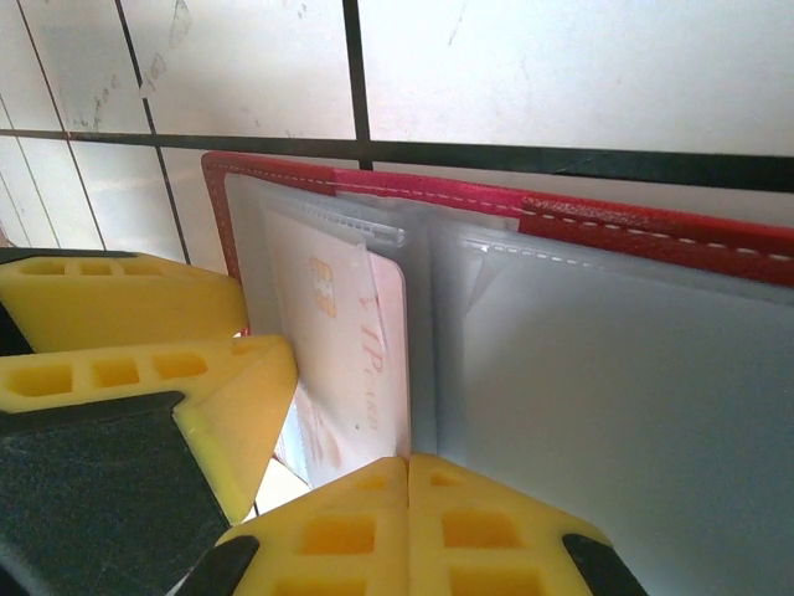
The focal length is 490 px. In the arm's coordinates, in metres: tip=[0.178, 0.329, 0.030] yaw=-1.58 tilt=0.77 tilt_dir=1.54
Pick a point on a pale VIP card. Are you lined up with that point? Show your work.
Pale VIP card: pixel (345, 335)
Going straight down, the gripper lands at: (440, 457)
Gap right in the image ≈ -0.021 m
Gap up in the image ≈ 0.022 m
Image right, in the arm's axes = (cos(yaw), sin(yaw)) = (cos(-1.58), sin(-1.58)) = (-0.009, -1.000)
Image up, in the arm's axes = (-sin(yaw), cos(yaw)) = (1.000, -0.009)
Move = gap right · image right + gap up · image up = -0.021 · (-0.009, -1.000) + 0.022 · (1.000, -0.009) = (0.022, 0.021) m
New position = tip + move = (0.178, 0.329) + (0.022, 0.021) = (0.200, 0.350) m
Distance to move = √(0.022² + 0.021²) = 0.030 m
Lined up (within 0.02 m)? 0.030 ≥ 0.02, so no
